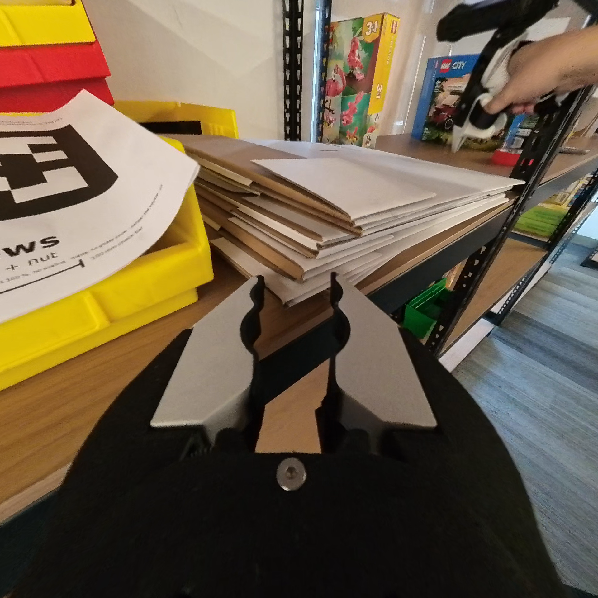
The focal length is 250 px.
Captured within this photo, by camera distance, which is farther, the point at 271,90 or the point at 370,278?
the point at 271,90

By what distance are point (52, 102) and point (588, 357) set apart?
8.656 ft

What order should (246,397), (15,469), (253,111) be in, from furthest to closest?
(253,111)
(15,469)
(246,397)

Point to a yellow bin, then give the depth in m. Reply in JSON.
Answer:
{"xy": [129, 291], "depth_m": 0.131}

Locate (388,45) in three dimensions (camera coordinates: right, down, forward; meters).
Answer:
(0.211, -0.598, 0.591)

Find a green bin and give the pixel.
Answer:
(424, 310)

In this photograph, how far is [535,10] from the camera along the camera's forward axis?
0.28 meters

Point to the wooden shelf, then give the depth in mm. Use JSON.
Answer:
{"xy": [81, 404], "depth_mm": 126}

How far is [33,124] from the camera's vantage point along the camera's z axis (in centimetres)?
23.0

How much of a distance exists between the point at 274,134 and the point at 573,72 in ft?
2.07

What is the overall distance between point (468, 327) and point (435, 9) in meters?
1.13

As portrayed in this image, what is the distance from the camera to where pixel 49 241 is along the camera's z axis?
0.13 meters

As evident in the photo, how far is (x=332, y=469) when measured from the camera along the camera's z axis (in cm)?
5.1

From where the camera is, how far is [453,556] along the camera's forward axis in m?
0.04

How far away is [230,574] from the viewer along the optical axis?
3.9 centimetres

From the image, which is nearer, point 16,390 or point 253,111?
point 16,390

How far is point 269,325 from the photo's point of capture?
0.563 ft

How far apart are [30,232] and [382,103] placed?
0.81m

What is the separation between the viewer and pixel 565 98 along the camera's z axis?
0.34 meters

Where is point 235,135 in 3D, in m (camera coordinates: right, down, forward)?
(-0.103, -0.267, 0.409)

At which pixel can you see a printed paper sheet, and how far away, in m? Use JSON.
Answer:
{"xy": [81, 194], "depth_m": 0.158}

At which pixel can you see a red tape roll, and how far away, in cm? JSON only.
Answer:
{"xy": [504, 157], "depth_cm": 59.5}
